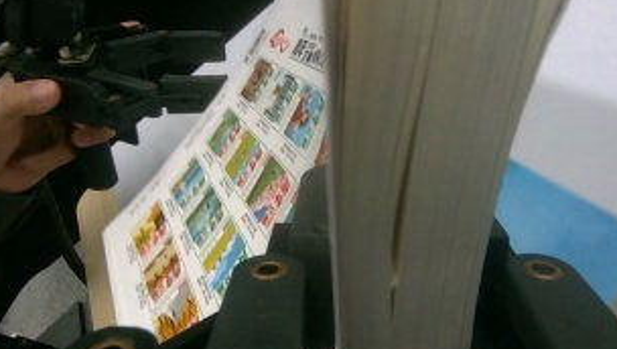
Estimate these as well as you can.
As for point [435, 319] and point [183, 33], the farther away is point [183, 33].
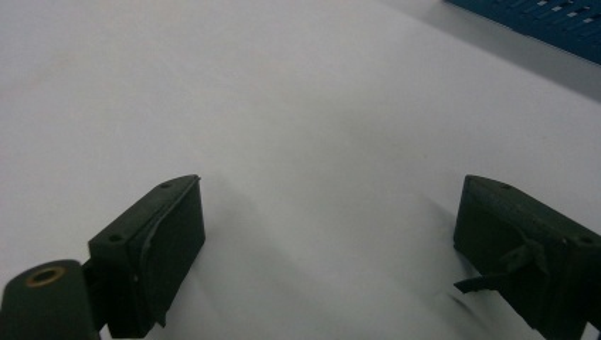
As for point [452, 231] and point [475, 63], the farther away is point [475, 63].
